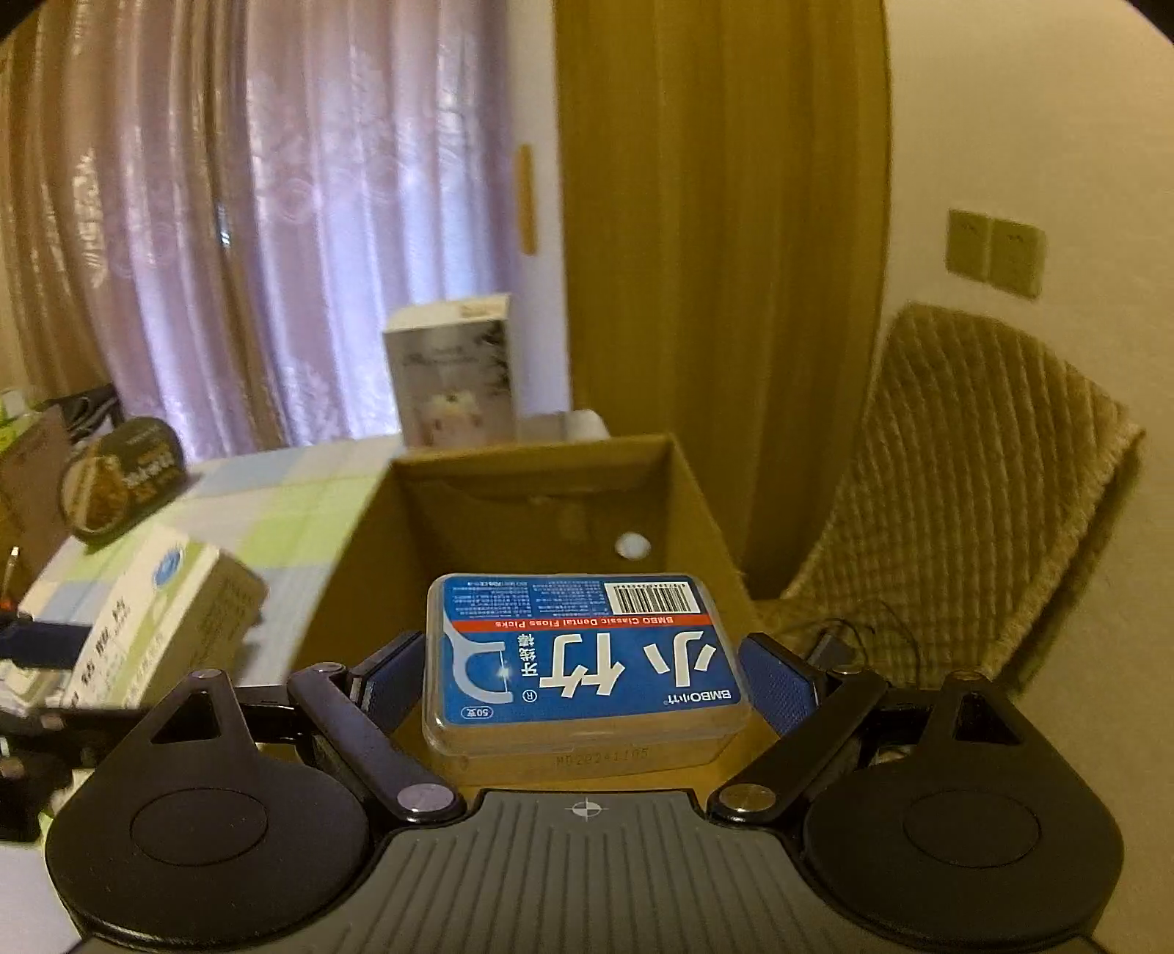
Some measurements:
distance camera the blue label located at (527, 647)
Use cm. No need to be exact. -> 11 cm
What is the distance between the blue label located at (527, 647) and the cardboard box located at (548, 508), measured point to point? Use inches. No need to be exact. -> 12 in
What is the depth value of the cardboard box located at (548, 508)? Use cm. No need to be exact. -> 41 cm
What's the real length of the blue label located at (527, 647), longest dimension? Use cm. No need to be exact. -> 6 cm
